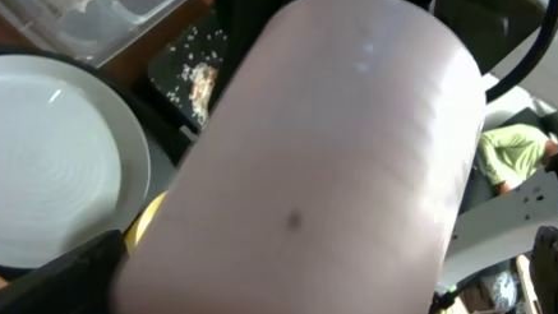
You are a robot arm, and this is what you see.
### If the gripper moves 15 centimeters in the direction it points, is it still short of the pale plate located at 38,161, or not?
yes

### With respect to the gripper, is the pale plate located at 38,161 located on the left or on the right?
left

